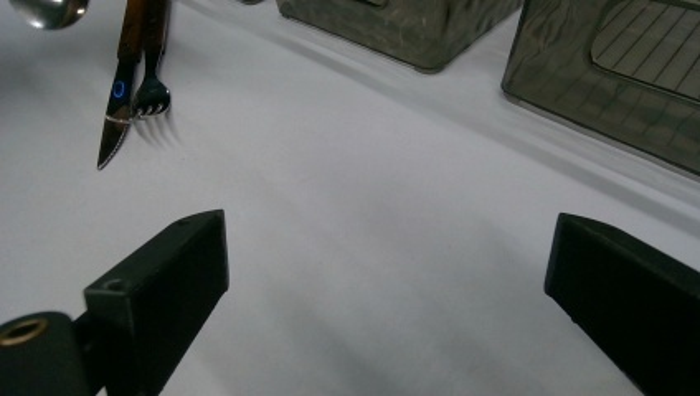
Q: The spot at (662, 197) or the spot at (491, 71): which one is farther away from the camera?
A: The spot at (491, 71).
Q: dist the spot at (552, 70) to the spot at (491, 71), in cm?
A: 4.8 centimetres.
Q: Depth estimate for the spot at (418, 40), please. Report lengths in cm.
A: 20.3 centimetres.
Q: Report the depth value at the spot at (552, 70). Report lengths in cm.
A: 16.6 centimetres.
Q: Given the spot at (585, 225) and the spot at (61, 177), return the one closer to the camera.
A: The spot at (585, 225).
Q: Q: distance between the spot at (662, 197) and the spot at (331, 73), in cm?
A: 18.0 centimetres.
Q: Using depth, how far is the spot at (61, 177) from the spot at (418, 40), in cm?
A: 21.1 centimetres.
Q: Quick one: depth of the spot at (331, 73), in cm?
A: 22.6 centimetres.
